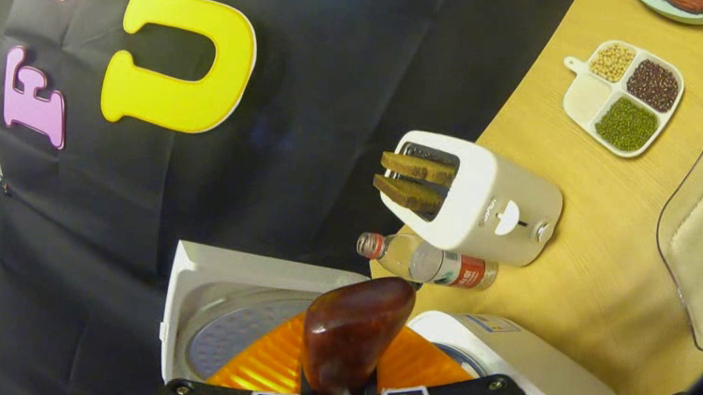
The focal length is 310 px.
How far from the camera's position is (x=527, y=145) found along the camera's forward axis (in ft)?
1.323

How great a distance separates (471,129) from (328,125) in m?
0.287

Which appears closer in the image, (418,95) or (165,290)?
(418,95)

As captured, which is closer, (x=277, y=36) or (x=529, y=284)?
(x=529, y=284)

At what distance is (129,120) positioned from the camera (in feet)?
1.663

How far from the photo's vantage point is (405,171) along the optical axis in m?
0.328

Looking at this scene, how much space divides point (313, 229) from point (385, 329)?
2.026ft

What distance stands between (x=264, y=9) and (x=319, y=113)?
24.6cm

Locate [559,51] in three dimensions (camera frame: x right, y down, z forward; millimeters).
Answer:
(350, -265, 354)

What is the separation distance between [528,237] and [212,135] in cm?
56.7

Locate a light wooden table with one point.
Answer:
[606, 234]

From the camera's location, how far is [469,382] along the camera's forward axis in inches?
2.78

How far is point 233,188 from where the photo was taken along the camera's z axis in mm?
612

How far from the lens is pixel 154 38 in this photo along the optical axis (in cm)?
41.0

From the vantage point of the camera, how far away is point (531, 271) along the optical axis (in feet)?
1.078

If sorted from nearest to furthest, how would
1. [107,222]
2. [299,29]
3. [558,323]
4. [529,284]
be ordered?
1. [558,323]
2. [529,284]
3. [299,29]
4. [107,222]

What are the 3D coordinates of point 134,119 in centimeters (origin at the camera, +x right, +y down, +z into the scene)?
(-46.2, -18.4, 50.9)

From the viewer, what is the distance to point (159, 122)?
50.9cm
